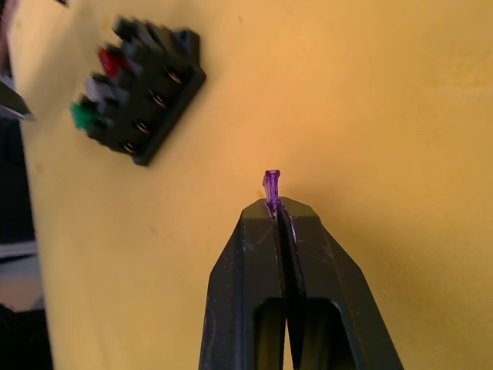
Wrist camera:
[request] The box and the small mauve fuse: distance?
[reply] About 3.4 inches.
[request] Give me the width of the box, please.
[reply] The box: about 1.9 inches.
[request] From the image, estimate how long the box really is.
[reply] It's 2.8 inches long.
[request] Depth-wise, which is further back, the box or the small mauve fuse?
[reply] The more distant is the box.
